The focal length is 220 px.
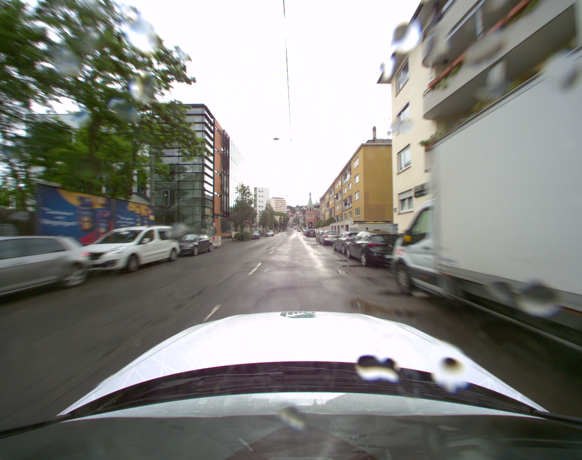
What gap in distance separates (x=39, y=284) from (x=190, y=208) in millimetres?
25281

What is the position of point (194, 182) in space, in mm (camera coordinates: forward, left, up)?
(28249, 13036, 5880)

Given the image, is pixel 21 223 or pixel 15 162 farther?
pixel 15 162

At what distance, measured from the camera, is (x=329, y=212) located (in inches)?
2647

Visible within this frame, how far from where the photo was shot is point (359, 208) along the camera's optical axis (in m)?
36.3

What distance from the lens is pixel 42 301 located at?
15.5 ft

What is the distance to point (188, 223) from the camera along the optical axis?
27.6 meters

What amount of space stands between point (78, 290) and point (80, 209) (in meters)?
7.65

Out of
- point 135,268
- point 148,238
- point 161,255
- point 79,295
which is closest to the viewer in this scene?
point 79,295

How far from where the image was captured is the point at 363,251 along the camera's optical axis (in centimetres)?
908

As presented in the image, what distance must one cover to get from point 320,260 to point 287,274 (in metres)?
3.61

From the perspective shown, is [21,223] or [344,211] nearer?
[21,223]

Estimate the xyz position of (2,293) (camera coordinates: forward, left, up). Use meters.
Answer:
(4.48, 6.02, -1.31)

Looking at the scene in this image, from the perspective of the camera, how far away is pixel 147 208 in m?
15.6

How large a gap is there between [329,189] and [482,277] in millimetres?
65428

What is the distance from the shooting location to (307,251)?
1477 cm

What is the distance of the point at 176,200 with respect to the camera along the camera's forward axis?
99.4ft

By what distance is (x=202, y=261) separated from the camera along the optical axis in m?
10.4

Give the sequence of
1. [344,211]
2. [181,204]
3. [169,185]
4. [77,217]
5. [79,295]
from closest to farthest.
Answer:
[79,295] → [77,217] → [181,204] → [169,185] → [344,211]

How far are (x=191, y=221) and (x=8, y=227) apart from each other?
1947 centimetres

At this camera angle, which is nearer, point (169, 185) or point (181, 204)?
point (181, 204)

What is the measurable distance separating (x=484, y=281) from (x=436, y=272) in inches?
47.5

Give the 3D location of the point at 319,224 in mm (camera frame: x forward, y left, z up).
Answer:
(64945, -7355, 1376)
